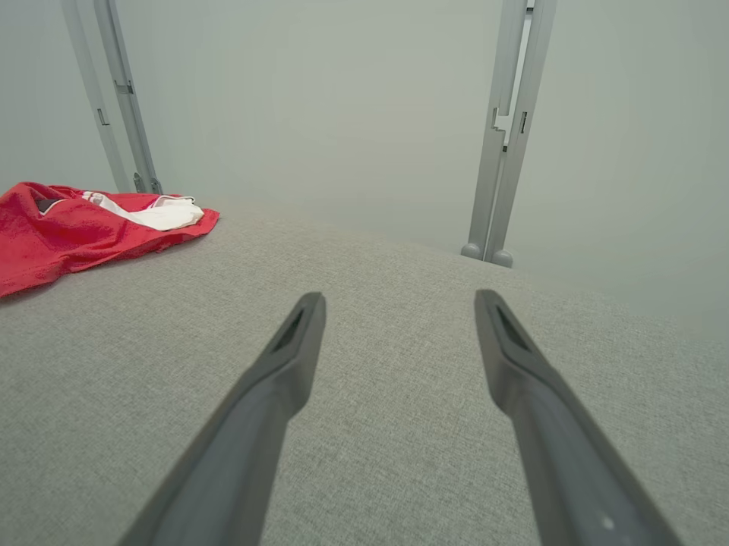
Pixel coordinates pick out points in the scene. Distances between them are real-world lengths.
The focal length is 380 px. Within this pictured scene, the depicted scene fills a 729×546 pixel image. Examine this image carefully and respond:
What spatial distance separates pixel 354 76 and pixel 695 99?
0.575m

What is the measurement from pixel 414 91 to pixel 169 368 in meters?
0.637

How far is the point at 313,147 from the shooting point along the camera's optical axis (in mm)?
877

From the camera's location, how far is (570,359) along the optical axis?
280mm

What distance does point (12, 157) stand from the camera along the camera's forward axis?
0.767m

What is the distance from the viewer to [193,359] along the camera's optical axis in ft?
0.942

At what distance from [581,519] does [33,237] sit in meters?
0.543

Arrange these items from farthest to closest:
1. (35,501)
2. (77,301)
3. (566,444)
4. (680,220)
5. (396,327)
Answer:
(680,220) → (77,301) → (396,327) → (35,501) → (566,444)

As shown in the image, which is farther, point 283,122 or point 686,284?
point 283,122

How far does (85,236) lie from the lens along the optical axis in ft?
1.415

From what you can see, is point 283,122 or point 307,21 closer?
point 307,21

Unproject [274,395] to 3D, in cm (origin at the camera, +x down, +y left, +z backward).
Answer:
(2.6, 1.9, -7.9)

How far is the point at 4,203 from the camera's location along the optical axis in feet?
1.326

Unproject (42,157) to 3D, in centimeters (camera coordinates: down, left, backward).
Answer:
(-24.5, 68.0, -80.8)

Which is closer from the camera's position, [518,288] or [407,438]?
[407,438]

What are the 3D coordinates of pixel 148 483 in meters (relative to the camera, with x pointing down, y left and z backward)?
(0.117, 0.119, -0.211)

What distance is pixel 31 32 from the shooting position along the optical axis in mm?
740

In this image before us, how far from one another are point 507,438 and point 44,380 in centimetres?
32.5

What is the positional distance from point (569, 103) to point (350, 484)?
0.643 meters

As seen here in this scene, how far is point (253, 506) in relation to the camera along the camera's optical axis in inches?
2.55

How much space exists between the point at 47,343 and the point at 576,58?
0.745m

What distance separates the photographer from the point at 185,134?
1.072 metres

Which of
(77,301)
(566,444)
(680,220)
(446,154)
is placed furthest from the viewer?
(446,154)
